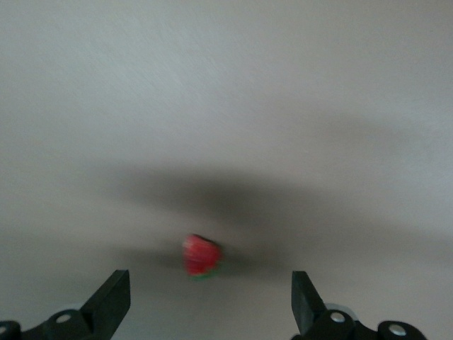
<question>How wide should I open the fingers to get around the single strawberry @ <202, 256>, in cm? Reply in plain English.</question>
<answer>That'd be about 3.6 cm.</answer>
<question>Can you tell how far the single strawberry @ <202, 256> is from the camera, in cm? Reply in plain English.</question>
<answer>It's roughly 23.6 cm from the lens.</answer>
